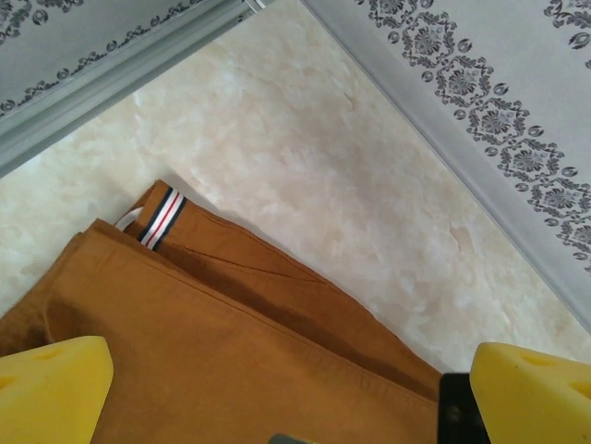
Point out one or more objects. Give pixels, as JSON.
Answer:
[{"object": "band", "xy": [162, 217]}]

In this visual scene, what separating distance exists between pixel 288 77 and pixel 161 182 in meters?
0.19

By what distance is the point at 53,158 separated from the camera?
314 mm

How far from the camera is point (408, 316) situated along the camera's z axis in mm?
402

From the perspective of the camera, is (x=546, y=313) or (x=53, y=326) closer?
(x=53, y=326)

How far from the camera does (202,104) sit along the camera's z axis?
1.216 feet

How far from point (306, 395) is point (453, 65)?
0.38 meters

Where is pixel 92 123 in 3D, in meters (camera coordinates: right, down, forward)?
(-0.181, -0.093, 0.331)

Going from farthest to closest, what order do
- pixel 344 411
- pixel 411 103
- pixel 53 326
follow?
pixel 411 103 → pixel 344 411 → pixel 53 326

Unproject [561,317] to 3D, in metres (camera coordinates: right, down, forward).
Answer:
(0.366, 0.124, 0.483)

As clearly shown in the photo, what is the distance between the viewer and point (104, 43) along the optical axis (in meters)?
0.37

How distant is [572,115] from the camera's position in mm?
353

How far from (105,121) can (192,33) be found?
14.1 centimetres

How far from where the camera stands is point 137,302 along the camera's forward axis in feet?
0.92

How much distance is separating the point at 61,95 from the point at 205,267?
8.49 inches

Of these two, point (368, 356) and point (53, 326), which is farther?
point (368, 356)

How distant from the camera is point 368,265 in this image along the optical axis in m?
0.40

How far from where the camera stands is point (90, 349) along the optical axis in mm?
85
